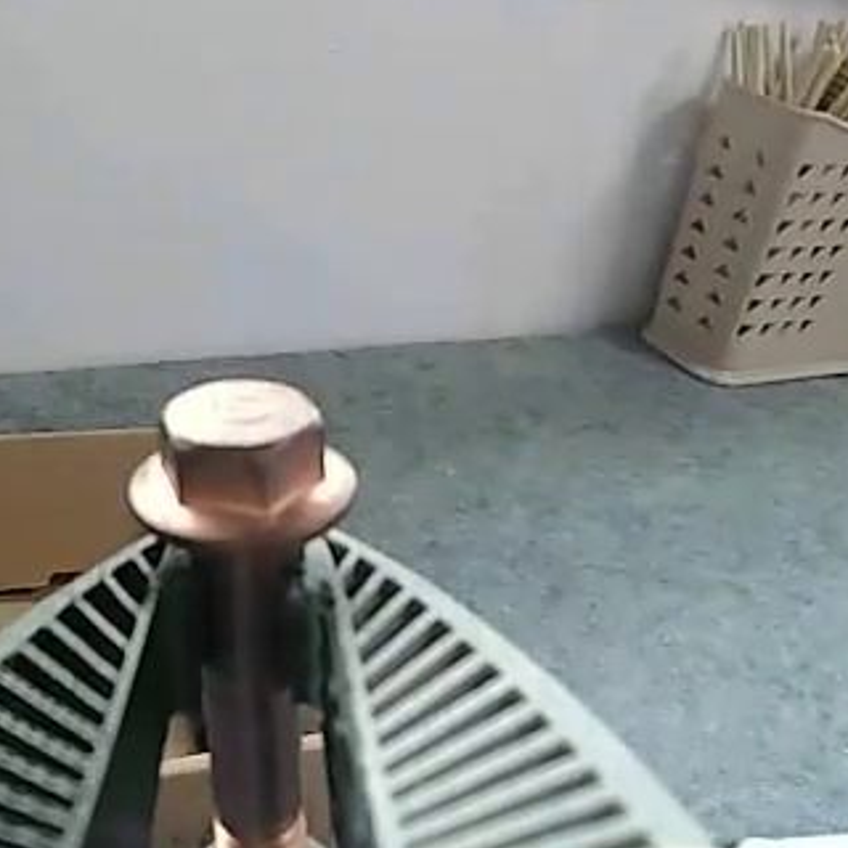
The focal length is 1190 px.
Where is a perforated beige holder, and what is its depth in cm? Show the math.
Location: (806, 218)
Edge pixels: (764, 379), (839, 122)
Apparent size = √((839 - 764)² + (379 - 122)²) = 268 px
True size ≈ 15.6 cm
Distance = focal length × true size / apparent size = 1190 × 15.6 / 268 = 69.3 cm
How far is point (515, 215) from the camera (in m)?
0.65
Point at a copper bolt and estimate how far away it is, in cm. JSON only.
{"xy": [242, 483], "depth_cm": 11.5}
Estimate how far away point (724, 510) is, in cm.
55.7
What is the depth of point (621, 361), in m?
0.69
